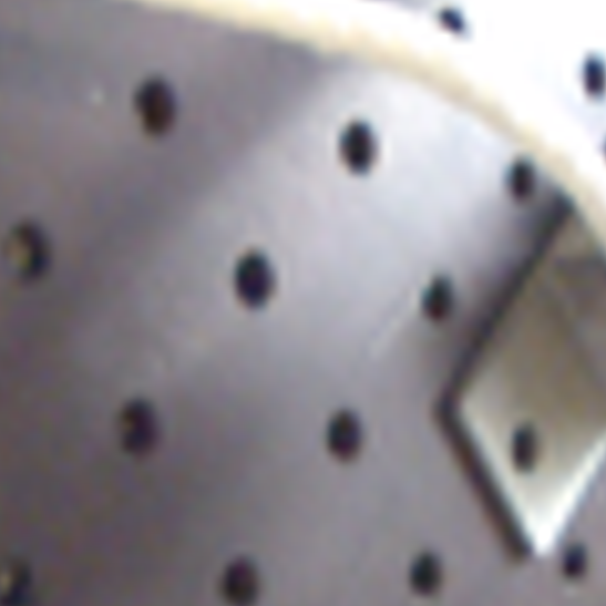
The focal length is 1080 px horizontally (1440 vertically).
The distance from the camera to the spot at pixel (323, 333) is 0.172 m.
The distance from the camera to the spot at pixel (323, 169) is 0.171 m.
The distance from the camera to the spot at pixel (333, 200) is 0.172 m.
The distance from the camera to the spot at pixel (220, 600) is 0.164 m.
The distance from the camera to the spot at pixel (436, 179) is 0.182 m.
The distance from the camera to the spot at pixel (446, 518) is 0.185 m.
